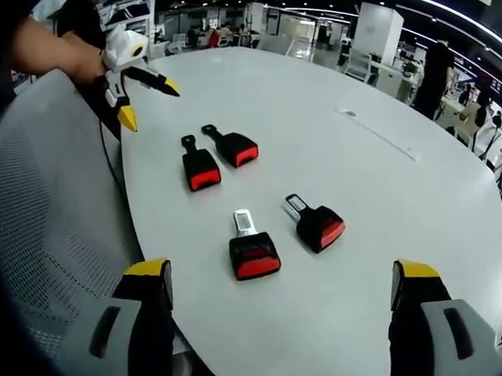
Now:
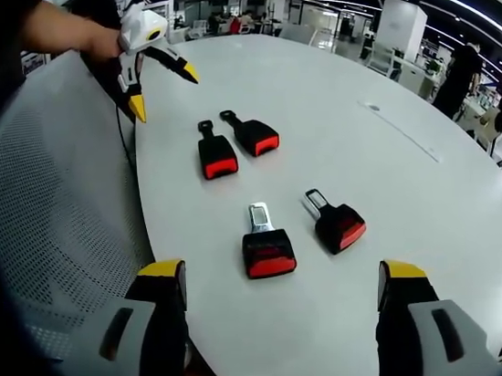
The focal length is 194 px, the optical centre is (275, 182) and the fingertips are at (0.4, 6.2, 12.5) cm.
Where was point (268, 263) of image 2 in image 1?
[254, 264]
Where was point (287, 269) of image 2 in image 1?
[273, 269]
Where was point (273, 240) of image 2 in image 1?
[257, 243]
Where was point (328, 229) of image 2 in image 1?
[308, 230]
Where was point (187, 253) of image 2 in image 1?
[177, 259]
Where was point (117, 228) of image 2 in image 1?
[107, 240]
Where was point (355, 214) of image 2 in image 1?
[333, 214]
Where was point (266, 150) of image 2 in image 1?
[246, 160]
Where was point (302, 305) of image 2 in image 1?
[289, 302]
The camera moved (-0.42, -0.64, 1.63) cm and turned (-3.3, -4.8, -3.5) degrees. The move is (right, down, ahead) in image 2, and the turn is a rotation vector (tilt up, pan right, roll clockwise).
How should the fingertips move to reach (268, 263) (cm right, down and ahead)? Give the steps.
Match in image 1: (254, 264)
Lens distortion: small
Corrected for the turn = (254, 264) rotated by (3.3, 4.8, 3.5) degrees = (266, 250)
Parallax in y = 250 - 263 = -13 px
Pixels from centre = 250 - 182 = 68 px
Depth = (focal length × move down - pixels from centre × move ahead) / parallax = (194 × (-0.64) - 68 × 1.63) / (-13) = (-124.16 - 110.84) / (-13) = -235 / (-13) = 18.1 cm
Right of the camera ≈ -0.7 cm
Down from the camera ≈ 8.1 cm
From the fingertips = (right, down, depth) - fingertips = (-0.7, 8.1, 18.1) - (0.4, 6.2, 12.5) = (-1.1, 1.9, 5.6) cm
Between the fingers? no
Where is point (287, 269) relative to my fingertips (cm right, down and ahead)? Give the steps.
Match in image 1: (273, 269)
Lens distortion: small
Corrected for the turn = (273, 269) rotated by (3.3, 4.8, 3.5) degrees = (284, 256)
Parallax in y = 256 - 269 = -13 px
Pixels from centre = 256 - 182 = 74 px
Depth = (focal length × move down - pixels from centre × move ahead) / parallax = (194 × (-0.64) - 74 × 1.63) / (-13) = (-124.16 - 120.62) / (-13) = -244.78 / (-13) = 18.8 cm
Right of the camera ≈ 1.3 cm
Down from the camera ≈ 9.1 cm
From the fingertips = (right, down, depth) - fingertips = (1.3, 9.1, 18.8) - (0.4, 6.2, 12.5) = (0.9, 2.9, 6.3) cm
Between the fingers? no
